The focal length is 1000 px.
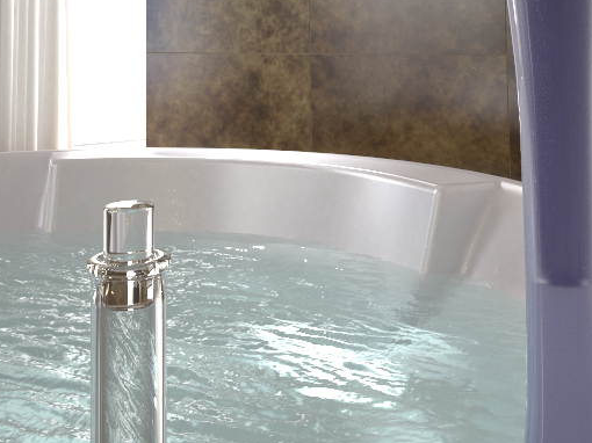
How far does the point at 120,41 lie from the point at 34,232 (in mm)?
2150

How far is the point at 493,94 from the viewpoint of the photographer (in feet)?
8.57

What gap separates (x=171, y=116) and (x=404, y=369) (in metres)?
2.03

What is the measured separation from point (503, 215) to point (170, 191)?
0.69 m

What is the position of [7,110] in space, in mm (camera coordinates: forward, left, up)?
(3411, 948, 364)

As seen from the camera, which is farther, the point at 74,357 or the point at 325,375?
the point at 74,357

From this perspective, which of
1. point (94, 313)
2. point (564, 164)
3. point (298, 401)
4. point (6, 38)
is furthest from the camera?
point (6, 38)

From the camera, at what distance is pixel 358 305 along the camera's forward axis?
149cm

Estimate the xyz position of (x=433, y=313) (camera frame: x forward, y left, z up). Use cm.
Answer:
(144, -19, -12)

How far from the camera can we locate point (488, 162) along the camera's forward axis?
2658mm

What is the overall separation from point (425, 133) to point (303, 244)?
38.4 inches

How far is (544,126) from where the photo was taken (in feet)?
1.07

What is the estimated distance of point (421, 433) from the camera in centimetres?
105

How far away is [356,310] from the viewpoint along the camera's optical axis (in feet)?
4.80

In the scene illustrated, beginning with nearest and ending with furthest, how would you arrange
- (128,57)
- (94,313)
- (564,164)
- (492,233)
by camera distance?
1. (564,164)
2. (94,313)
3. (492,233)
4. (128,57)

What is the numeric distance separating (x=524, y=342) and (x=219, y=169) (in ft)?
2.73

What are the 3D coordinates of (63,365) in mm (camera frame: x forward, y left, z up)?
(1286, 268, -157)

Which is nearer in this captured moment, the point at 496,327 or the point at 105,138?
the point at 496,327

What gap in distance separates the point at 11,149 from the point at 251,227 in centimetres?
174

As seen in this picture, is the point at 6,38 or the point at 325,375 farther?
the point at 6,38

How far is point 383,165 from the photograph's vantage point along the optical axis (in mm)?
1831

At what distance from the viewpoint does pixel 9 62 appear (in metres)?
3.38

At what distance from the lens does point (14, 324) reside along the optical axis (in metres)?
1.45
